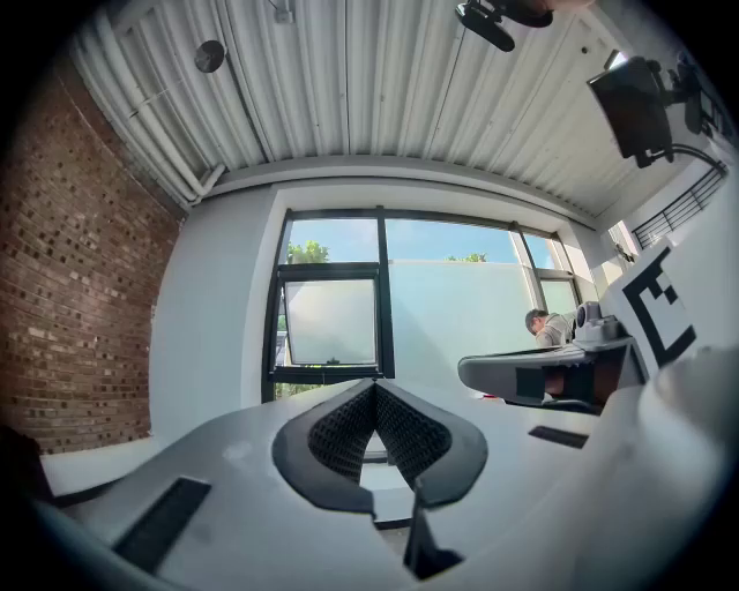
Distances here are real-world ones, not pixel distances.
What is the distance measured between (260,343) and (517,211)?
286.3cm

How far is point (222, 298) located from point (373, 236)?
4.504 feet

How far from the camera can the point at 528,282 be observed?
1587 mm

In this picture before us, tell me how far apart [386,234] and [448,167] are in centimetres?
90.3

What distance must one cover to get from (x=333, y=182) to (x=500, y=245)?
1907 mm

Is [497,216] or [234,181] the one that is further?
[497,216]

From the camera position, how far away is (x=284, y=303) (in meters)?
1.44

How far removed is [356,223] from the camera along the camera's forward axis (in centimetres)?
167.7

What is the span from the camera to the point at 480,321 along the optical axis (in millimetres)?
1422

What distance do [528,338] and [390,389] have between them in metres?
2.08

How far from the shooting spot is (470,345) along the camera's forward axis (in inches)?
53.16

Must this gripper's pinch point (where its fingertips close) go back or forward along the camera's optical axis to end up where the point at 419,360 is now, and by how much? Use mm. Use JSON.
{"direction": "forward", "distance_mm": 1181}

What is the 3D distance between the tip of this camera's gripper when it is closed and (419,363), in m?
1.32

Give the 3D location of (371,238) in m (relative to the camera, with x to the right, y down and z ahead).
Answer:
(-0.017, -0.535, 1.629)

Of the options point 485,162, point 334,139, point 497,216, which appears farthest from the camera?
point 497,216

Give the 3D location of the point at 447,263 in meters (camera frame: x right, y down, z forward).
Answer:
(0.710, -0.289, 1.577)

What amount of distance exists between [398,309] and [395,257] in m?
0.48

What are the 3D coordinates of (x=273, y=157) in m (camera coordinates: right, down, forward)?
(-0.930, -1.274, 1.245)

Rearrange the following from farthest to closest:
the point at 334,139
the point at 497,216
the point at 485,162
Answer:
1. the point at 497,216
2. the point at 485,162
3. the point at 334,139

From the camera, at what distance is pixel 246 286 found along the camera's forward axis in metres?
1.03

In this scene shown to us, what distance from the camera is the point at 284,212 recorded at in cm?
150.7

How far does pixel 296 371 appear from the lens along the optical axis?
45.62 inches

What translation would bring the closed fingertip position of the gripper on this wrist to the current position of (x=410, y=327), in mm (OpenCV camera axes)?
(293, 215, 1258)

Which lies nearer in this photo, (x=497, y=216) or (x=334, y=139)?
(x=334, y=139)

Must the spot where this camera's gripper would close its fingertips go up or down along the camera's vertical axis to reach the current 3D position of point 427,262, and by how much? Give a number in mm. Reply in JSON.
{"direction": "up", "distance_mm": 345}

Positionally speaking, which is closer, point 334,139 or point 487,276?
point 334,139

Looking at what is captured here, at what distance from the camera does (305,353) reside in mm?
1531
